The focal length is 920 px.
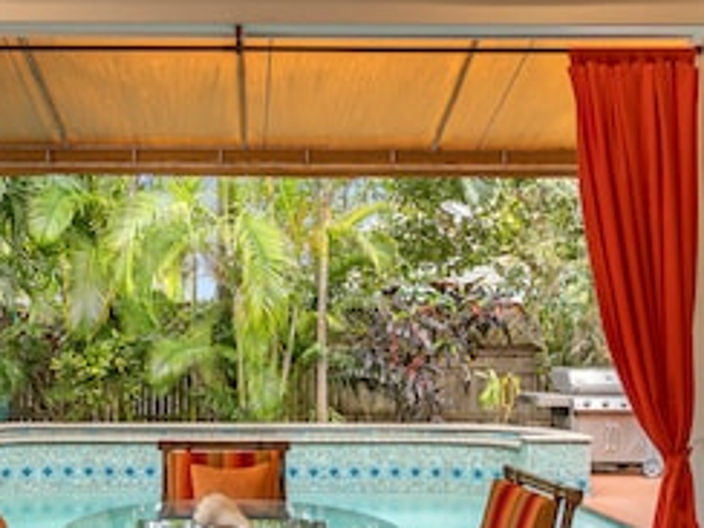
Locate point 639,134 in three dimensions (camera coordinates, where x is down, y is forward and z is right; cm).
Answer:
(-62, 485, 139)

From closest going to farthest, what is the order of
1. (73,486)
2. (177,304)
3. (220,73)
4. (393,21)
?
(393,21)
(220,73)
(73,486)
(177,304)

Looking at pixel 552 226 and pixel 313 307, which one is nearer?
pixel 313 307

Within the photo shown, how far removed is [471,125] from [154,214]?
3.64 meters

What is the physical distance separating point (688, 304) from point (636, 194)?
1.96 ft

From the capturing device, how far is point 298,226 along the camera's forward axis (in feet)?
31.2

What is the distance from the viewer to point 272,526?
3.23 m

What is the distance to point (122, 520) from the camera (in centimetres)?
319

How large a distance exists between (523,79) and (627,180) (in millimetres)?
1363

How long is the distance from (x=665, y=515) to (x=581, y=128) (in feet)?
6.44

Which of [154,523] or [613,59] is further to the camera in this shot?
[613,59]

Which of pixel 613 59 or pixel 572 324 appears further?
pixel 572 324

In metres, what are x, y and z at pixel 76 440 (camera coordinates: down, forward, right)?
(1.65, 8.20, -2.59)

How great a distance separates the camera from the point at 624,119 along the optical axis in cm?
485

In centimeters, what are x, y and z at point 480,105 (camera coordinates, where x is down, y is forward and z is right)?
(-101, 622, 79)

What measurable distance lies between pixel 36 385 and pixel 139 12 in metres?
6.20

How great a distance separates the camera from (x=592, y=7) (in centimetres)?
486

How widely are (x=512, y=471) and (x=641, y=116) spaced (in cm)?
224

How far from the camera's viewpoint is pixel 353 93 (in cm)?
599

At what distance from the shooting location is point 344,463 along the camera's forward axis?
834 cm

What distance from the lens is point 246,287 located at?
29.7 feet

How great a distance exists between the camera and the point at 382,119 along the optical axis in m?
6.35

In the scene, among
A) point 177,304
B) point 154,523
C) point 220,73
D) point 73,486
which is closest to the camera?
point 154,523
